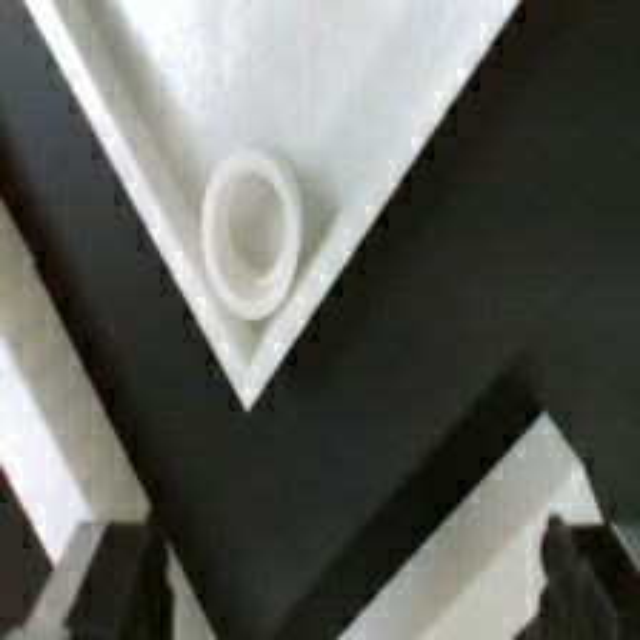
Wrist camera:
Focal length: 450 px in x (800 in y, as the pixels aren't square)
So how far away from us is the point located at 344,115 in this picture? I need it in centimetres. 17.1 centimeters
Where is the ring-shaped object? The white ring is in the corner of a white tray-like piece with raised edges.
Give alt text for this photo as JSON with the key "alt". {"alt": "A white ring in the corner of a white, raised-edge tray on a dark surface, with gripper fingers at the bottom."}
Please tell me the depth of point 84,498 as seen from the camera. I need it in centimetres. 16.9 centimeters
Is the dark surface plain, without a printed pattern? Yes, it's plain.
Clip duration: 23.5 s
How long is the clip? The clip lasts 23.5 seconds.
